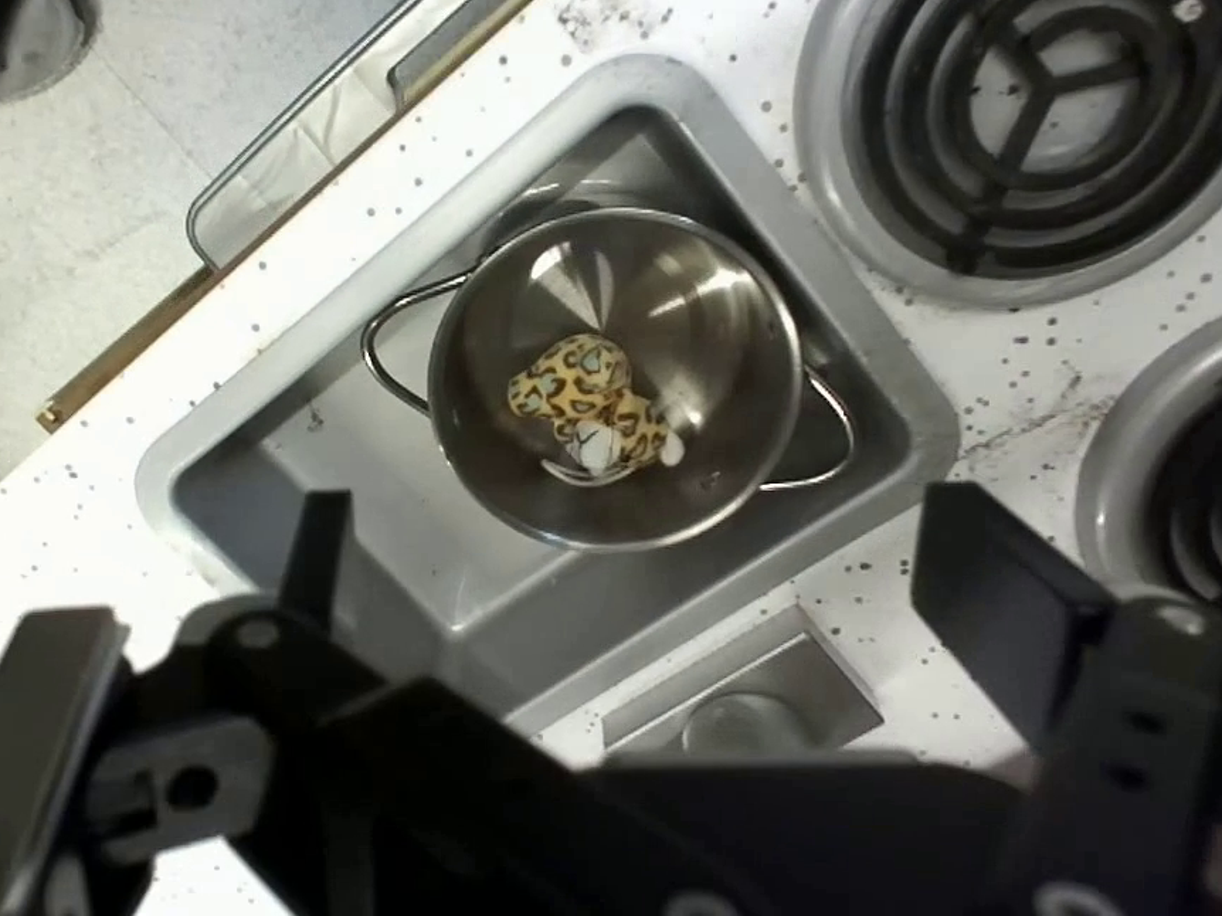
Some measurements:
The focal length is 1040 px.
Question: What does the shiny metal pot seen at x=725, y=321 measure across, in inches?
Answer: 4.9

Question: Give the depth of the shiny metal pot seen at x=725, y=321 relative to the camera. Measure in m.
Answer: 0.347

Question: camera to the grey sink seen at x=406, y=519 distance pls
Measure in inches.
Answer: 16.8

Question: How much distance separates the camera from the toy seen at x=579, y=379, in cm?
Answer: 36.7

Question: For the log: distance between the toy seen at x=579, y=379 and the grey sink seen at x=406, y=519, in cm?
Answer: 10.4

